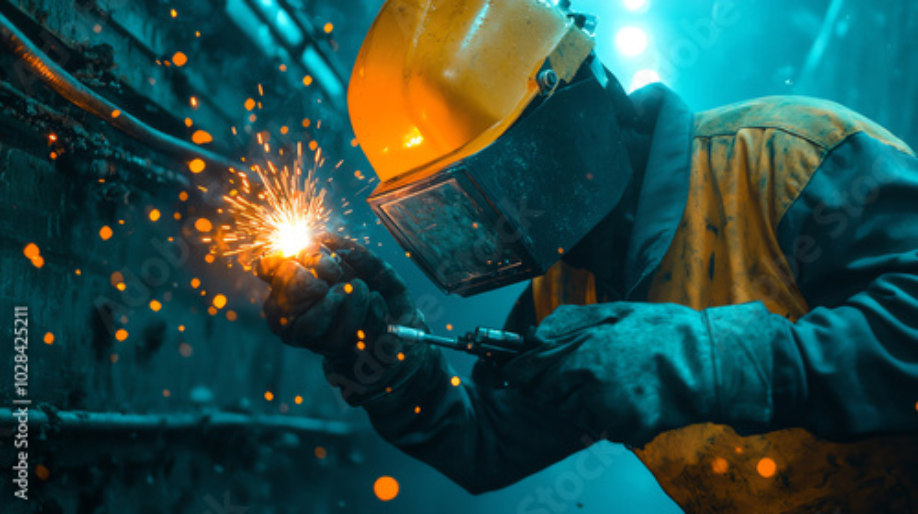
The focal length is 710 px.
### Edge to edge, how wide is the welding glove at pixel (650,369)?
roughly 12.2 centimetres

### What's the actual width across the blue welding glove at pixel (344,314)?
13.5 centimetres, roughly.

### I'm wondering how far the blue welding glove at pixel (344,314) is from the welding glove at pixel (650,369).
Close to 34.8 centimetres.

### Need the closer of the blue welding glove at pixel (344,314) and the welding glove at pixel (650,369) to the camera.
The nearer one is the welding glove.

